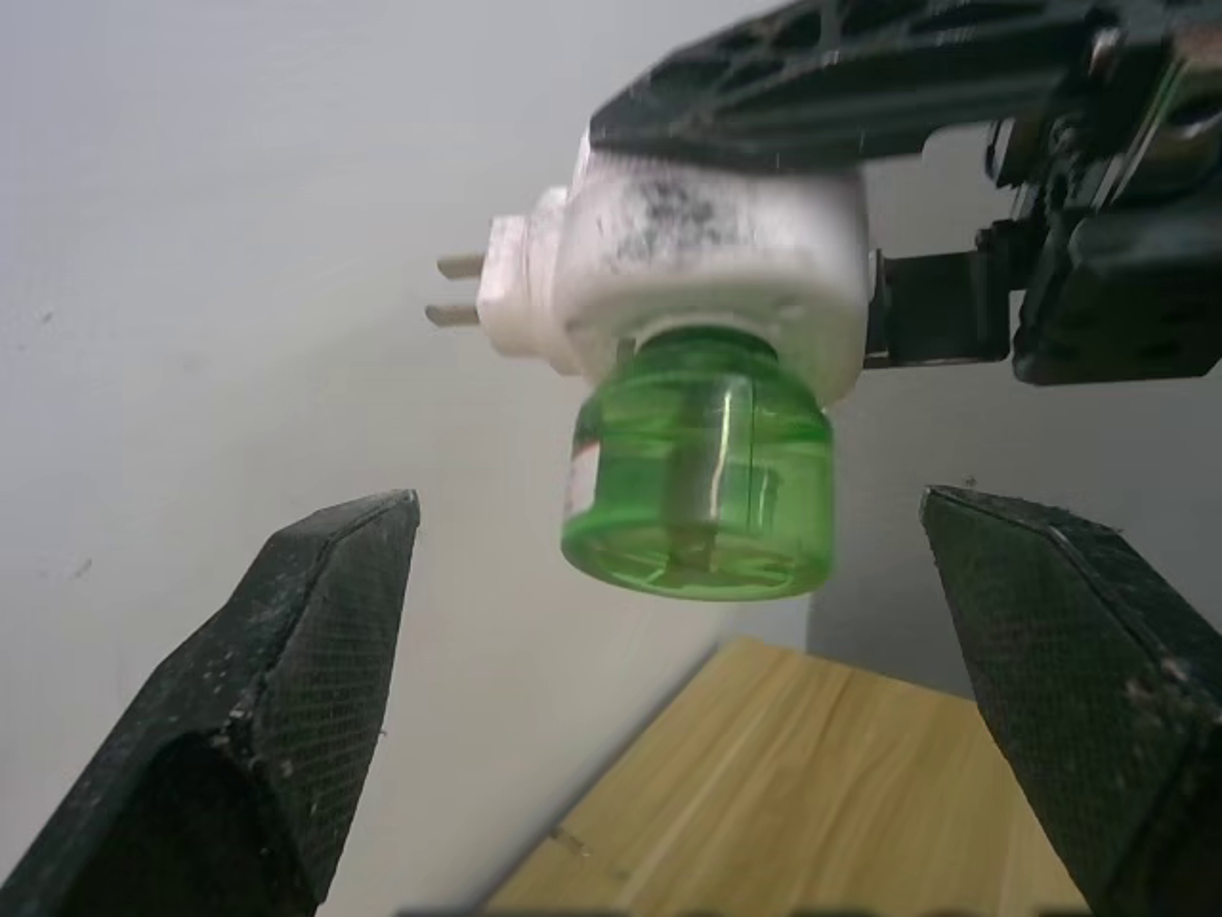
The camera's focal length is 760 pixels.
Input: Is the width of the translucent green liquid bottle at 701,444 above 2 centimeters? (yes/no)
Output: Yes.
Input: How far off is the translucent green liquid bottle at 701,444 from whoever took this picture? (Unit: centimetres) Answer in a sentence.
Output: Seen from the camera, the translucent green liquid bottle at 701,444 lies at a depth of 10.0 centimeters.
